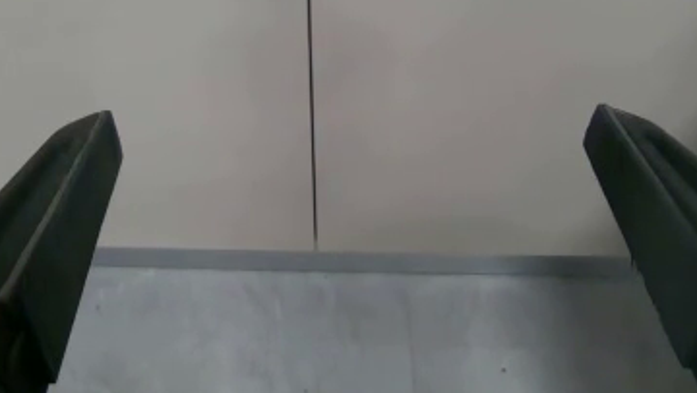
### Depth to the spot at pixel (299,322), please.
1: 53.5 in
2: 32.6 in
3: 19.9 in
2

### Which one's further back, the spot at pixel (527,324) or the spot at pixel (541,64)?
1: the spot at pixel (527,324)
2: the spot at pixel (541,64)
1

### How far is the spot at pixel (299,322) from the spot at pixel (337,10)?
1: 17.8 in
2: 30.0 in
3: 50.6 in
1

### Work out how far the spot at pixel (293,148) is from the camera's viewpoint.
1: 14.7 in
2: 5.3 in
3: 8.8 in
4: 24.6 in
4

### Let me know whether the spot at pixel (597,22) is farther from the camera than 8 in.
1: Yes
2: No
1

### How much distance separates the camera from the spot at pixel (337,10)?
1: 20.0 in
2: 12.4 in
1

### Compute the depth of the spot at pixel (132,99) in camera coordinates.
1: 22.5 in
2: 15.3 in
1

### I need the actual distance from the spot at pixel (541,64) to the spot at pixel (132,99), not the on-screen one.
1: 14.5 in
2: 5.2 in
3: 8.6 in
1

